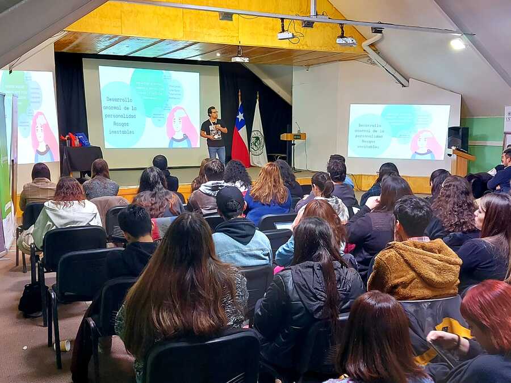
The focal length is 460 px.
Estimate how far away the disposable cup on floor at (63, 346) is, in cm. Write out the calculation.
Endpoints: (53, 345), (71, 345)
True size ≈ 10.9 cm
Apparent size = 71 - 53 = 18 px
Distance from the camera = focal length · true size / apparent size = 460 · 10.9 / 18 = 278.6 cm
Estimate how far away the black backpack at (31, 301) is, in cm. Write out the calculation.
Endpoints: (30, 283), (30, 317)
True size ≈ 26.4 cm
Apparent size = 317 - 283 = 34 px
Distance from the camera = focal length · true size / apparent size = 460 · 26.4 / 34 = 357.2 cm
